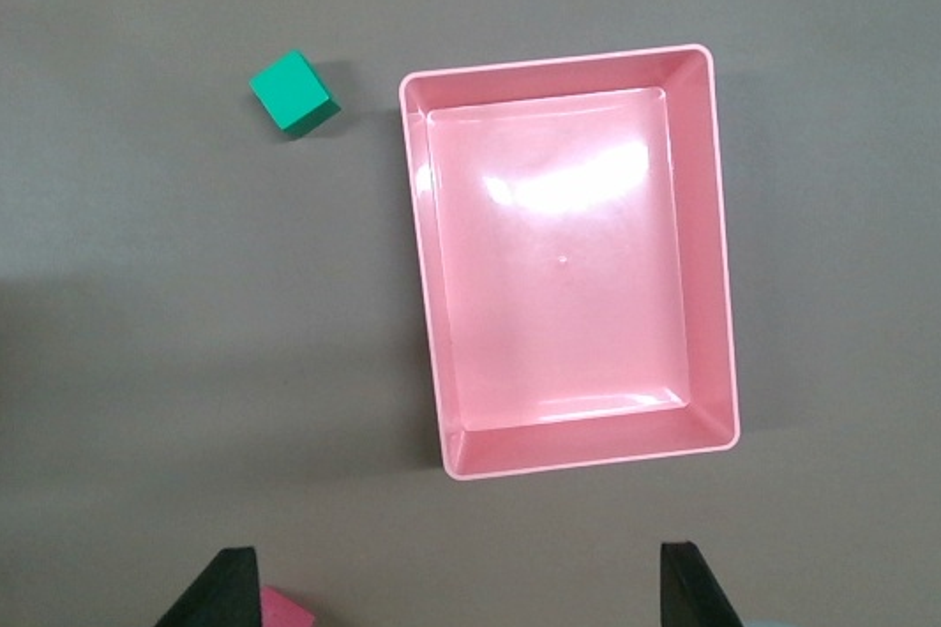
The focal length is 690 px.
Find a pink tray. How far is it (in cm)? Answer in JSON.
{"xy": [714, 251], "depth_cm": 55.8}
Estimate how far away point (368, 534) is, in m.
0.656
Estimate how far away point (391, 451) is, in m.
0.647
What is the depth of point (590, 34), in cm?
60.7
